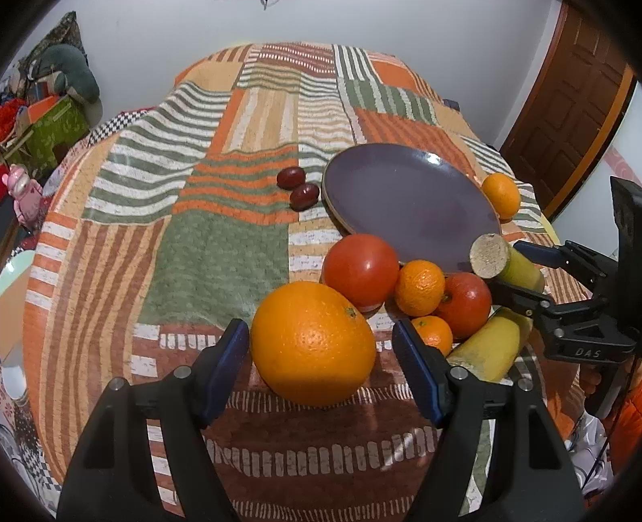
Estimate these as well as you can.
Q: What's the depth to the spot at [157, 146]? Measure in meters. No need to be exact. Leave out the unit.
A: 0.23
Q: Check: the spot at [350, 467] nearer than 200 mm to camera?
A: yes
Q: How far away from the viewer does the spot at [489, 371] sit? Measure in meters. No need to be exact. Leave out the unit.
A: 0.10
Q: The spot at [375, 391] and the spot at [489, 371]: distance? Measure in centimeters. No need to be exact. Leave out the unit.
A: 7
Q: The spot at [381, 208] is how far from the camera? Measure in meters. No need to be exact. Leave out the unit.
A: 0.23
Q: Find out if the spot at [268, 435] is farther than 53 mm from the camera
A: yes
